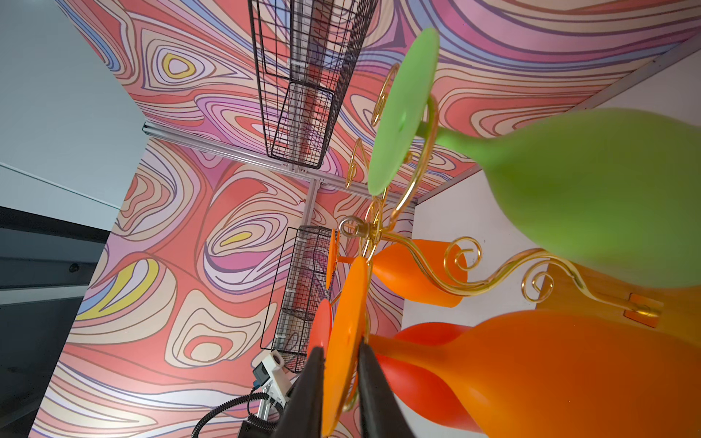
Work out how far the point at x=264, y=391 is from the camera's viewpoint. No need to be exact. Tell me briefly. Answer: Roughly 456 millimetres.
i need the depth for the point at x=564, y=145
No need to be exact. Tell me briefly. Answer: 121 millimetres from the camera.
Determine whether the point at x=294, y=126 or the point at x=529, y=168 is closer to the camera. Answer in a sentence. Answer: The nearer one is the point at x=529, y=168.
